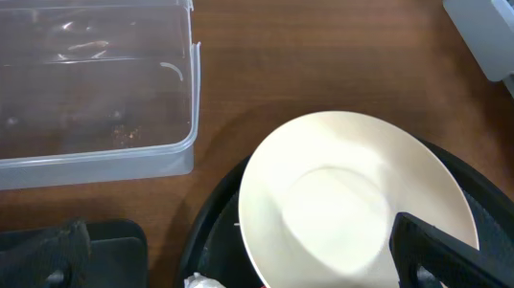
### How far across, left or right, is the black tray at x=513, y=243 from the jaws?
0.277 m to the right

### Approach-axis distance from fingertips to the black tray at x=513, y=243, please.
0.157 m

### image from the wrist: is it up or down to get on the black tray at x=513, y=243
Down

